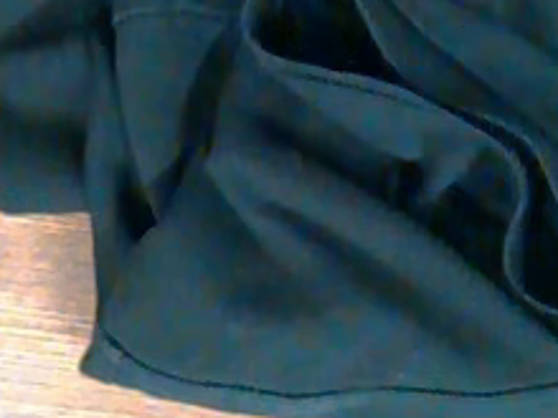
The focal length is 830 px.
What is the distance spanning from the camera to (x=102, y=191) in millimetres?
243

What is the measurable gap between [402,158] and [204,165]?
57 mm

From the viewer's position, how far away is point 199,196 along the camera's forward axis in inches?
9.32

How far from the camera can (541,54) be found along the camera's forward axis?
235mm

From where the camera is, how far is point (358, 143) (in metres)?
0.236

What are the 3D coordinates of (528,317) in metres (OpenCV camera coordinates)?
(0.073, 0.032, 0.241)

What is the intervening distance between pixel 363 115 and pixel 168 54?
58 millimetres

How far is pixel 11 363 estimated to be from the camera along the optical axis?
26.4cm

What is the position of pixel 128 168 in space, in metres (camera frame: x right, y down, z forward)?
(-0.044, -0.012, 0.242)

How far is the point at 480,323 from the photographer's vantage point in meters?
0.240

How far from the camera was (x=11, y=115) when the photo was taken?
24.8 cm

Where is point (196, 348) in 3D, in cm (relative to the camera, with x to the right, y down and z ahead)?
(-2.4, 4.0, 24.3)

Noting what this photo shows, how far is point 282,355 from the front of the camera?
241 mm

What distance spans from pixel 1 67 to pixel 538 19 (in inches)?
6.33

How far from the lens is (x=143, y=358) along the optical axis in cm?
24.7

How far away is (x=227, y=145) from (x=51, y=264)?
7.2cm
